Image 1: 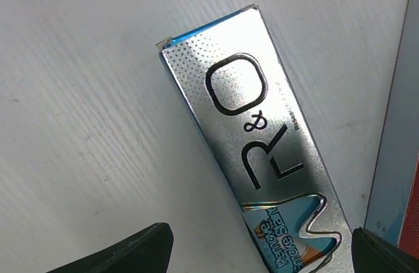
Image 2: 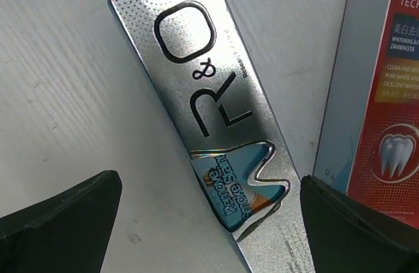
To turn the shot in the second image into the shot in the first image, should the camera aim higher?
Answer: Yes
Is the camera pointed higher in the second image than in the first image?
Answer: No
